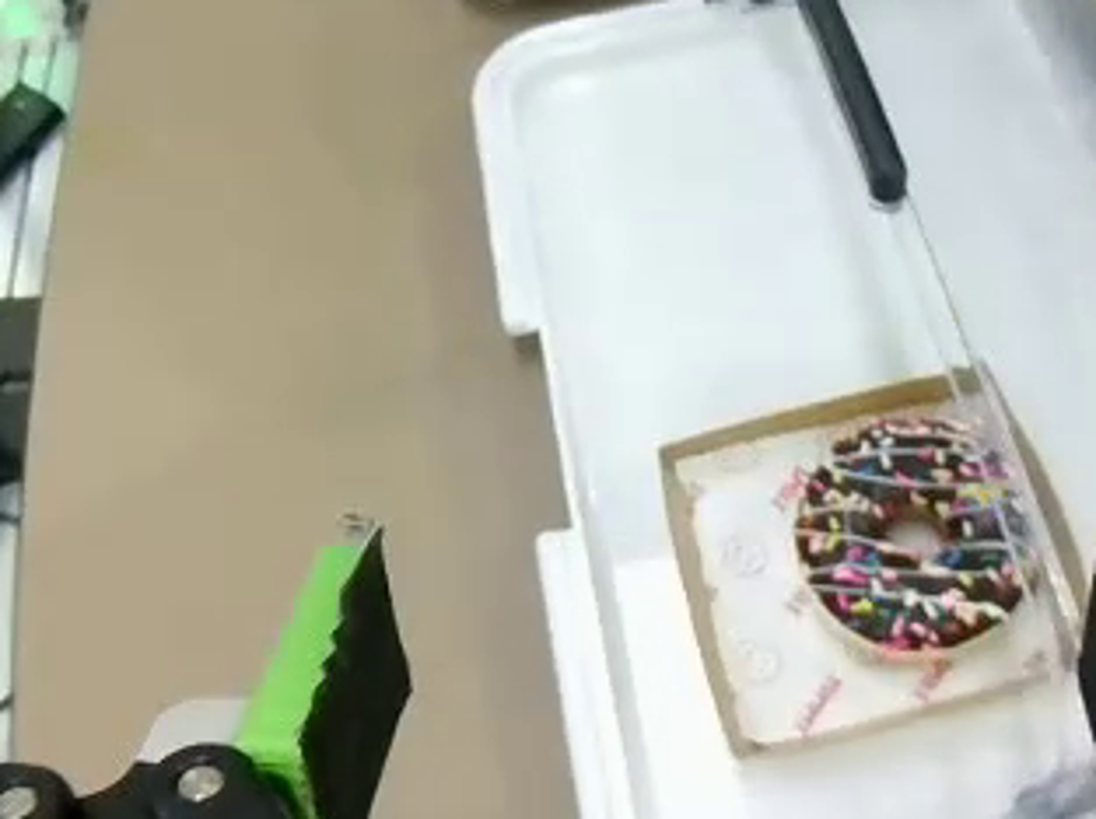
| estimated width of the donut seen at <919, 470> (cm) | 8.1 |
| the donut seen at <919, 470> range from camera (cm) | 47.1 |
